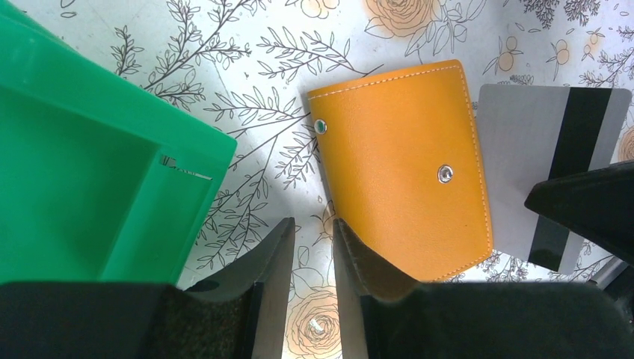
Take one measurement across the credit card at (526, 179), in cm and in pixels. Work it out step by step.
Real size ≈ 8.3 cm
Endpoints: (503, 252), (558, 86)
Apparent size = √((558 − 503)² + (252 − 86)²) = 175 px
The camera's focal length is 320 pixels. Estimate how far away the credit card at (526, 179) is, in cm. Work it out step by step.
Distance from the camera = focal length × real size / apparent size = 320 × 8.3 / 175 = 15.2 cm
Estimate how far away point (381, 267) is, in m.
0.088
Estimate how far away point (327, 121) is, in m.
0.140
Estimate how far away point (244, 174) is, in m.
0.142
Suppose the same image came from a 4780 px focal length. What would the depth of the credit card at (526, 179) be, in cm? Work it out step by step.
Distance from the camera = focal length × real size / apparent size = 4780 × 8.3 / 175 = 226.7 cm
